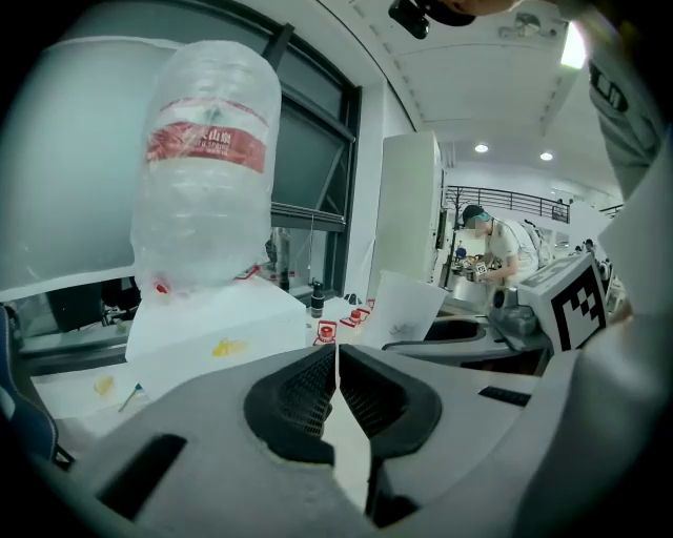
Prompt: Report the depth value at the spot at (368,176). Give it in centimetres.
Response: 119.3 centimetres

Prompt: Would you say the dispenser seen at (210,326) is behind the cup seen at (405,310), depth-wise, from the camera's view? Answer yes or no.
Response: Yes

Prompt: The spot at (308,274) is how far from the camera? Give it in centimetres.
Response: 169.4 centimetres

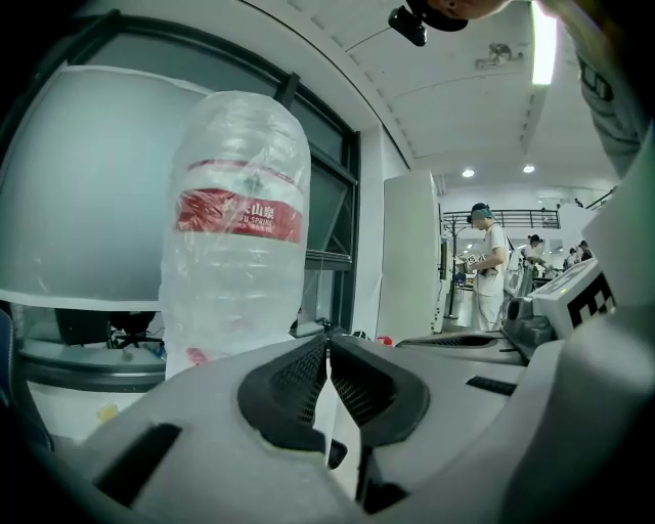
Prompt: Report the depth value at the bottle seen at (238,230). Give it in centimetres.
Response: 17.5 centimetres

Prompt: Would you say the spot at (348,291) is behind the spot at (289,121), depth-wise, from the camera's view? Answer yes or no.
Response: Yes

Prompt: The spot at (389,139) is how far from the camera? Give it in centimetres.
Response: 150.3 centimetres

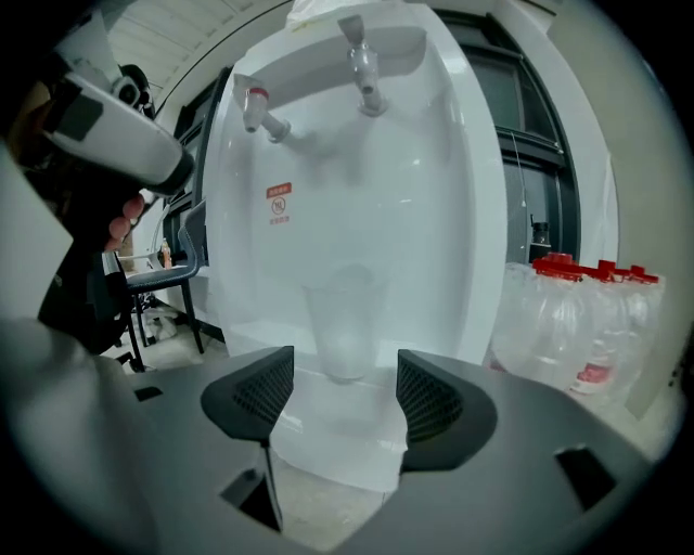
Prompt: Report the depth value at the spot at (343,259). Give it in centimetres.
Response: 14.6 centimetres

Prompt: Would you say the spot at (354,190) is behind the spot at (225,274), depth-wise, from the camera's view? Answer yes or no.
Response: No

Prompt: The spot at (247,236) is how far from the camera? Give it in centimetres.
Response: 17.5 centimetres

